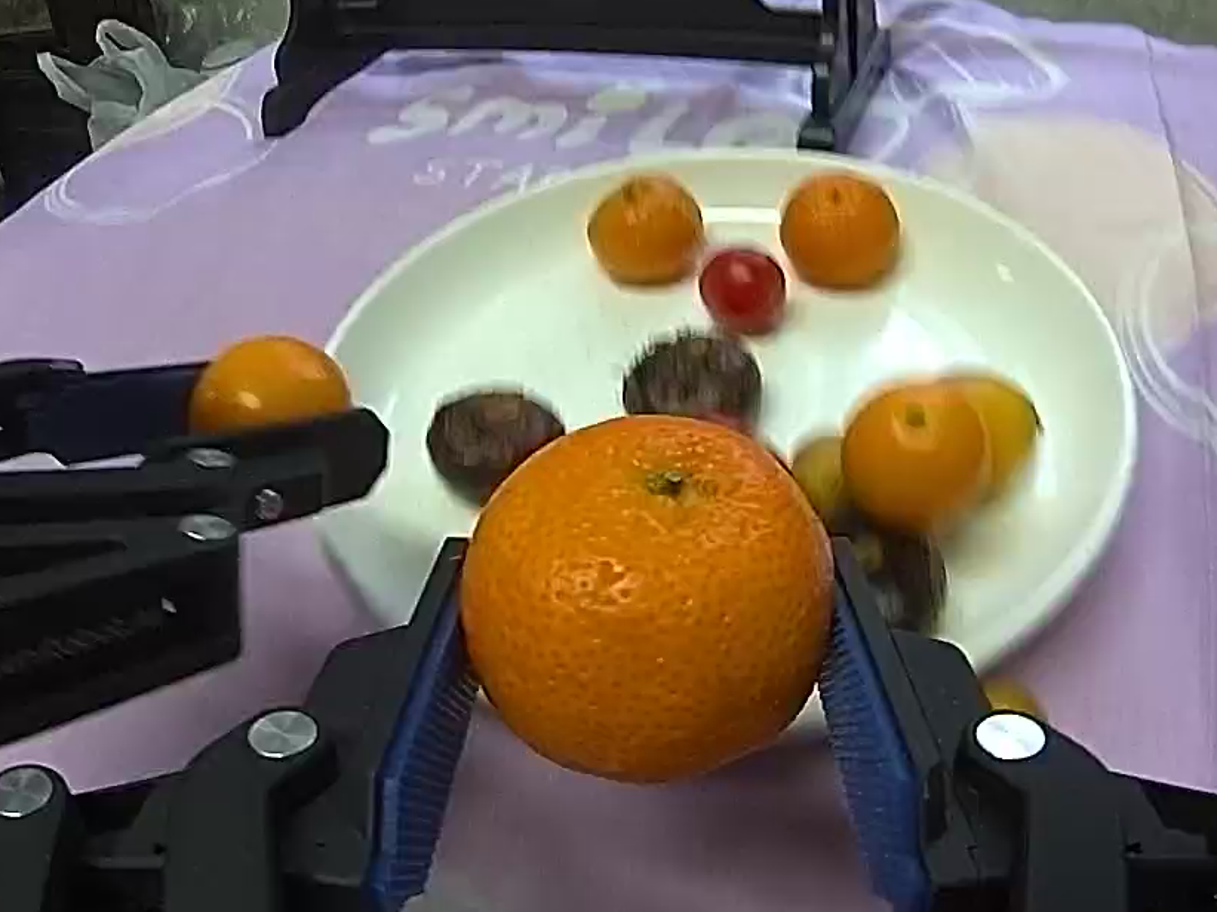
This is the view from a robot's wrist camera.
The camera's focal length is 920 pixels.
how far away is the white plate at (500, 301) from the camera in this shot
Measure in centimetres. The white plate at (500, 301) is at a depth of 34.7cm.
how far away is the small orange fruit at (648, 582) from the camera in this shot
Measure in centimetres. The small orange fruit at (648, 582) is at a depth of 9.5cm.
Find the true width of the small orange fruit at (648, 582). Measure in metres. Edge to edge, the small orange fruit at (648, 582) spans 0.043m.
